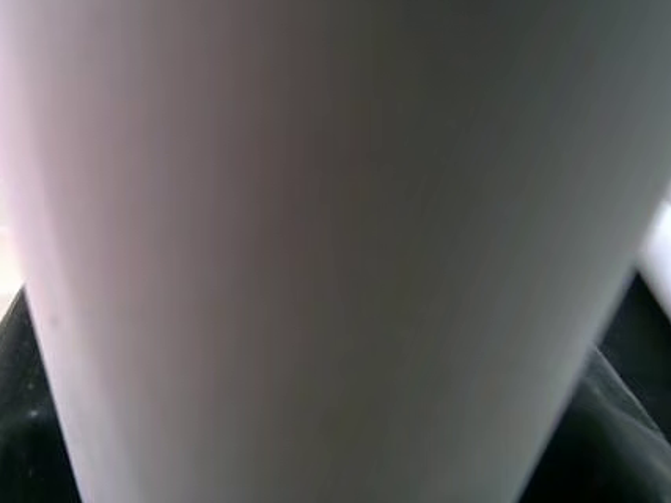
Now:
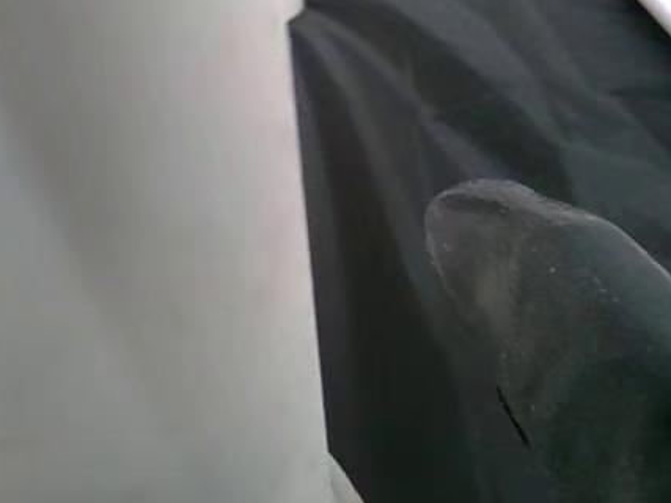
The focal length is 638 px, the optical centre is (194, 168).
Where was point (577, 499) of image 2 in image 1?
on the gripper
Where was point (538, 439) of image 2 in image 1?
on the gripper
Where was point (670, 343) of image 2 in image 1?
out of view
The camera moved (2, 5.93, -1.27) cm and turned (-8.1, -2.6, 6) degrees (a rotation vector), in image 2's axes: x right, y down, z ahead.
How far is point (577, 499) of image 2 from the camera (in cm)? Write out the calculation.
Match in image 1: it moves with the camera, so can't triangulate
Depth ≈ 6.3 cm
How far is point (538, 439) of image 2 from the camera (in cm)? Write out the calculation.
Match in image 1: it moves with the camera, so can't triangulate
Depth ≈ 6.7 cm
